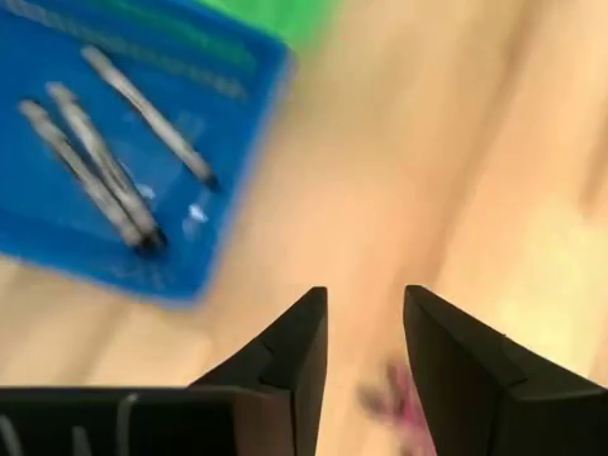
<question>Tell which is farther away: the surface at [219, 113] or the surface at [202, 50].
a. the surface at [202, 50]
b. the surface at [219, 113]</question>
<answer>b.</answer>
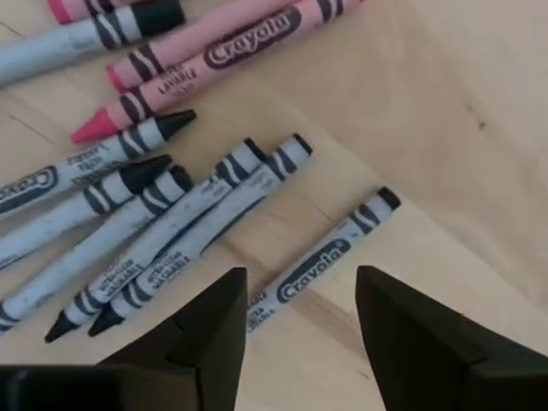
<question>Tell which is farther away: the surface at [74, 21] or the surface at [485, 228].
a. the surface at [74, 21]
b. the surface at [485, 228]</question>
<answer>b.</answer>
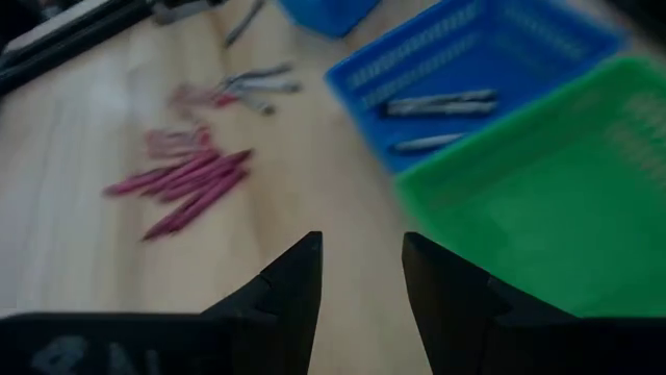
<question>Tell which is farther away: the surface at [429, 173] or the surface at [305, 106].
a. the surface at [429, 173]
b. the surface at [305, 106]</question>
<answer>b.</answer>
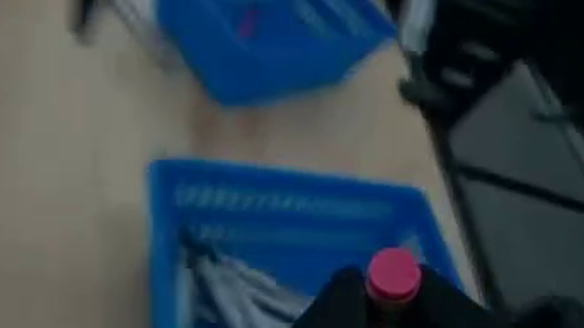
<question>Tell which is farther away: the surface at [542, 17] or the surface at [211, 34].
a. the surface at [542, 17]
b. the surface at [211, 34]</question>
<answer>a.</answer>
